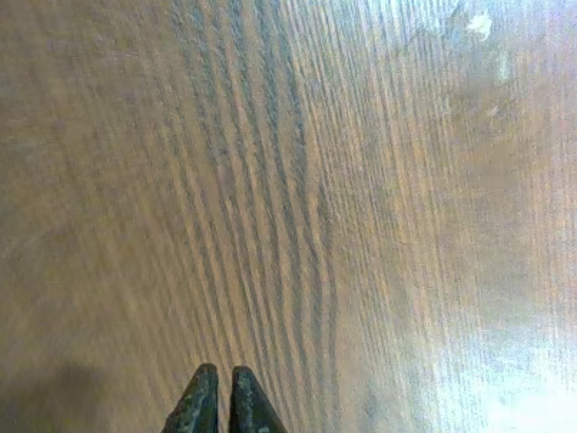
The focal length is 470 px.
Prompt: What's the depth to the spot at <279, 23>?
[a] 51 centimeters
[b] 6 centimeters
[c] 25 centimeters
[d] 13 centimeters
Response: [d] 13 centimeters

Prompt: What's the depth to the spot at <152, 329>?
[a] 29 centimeters
[b] 14 centimeters
Response: [b] 14 centimeters

Prompt: What's the depth to the spot at <415, 384>?
[a] 17 centimeters
[b] 44 centimeters
[c] 28 centimeters
[d] 71 centimeters
Response: [a] 17 centimeters

Prompt: What's the depth to the spot at <46, 172>?
[a] 6 centimeters
[b] 12 centimeters
Response: [b] 12 centimeters

Prompt: What's the depth to the spot at <292, 98>?
[a] 13 centimeters
[b] 21 centimeters
[c] 33 centimeters
[d] 51 centimeters
Response: [a] 13 centimeters

Prompt: What's the depth to the spot at <59, 59>?
[a] 21 centimeters
[b] 11 centimeters
Response: [b] 11 centimeters

Prompt: Tell me how far into the scene the spot at <148, 13> sits, measured from the camera.
[a] 12 centimeters
[b] 8 centimeters
Response: [a] 12 centimeters

Prompt: What's the length of the vector from the spot at <292, 98> to the spot at <148, 13>?
[a] 4 centimeters
[b] 7 centimeters
[c] 2 centimeters
[d] 3 centimeters
Response: [a] 4 centimeters

